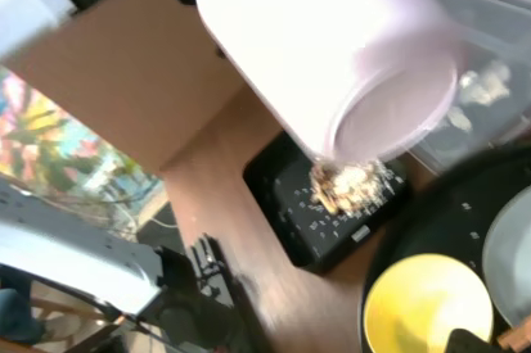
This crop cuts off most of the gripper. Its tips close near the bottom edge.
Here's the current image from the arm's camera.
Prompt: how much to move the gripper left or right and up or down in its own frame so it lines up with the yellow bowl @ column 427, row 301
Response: It's 0.150 m right and 0.205 m down in the gripper's frame.

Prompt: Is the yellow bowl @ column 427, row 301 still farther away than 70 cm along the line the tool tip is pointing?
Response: no

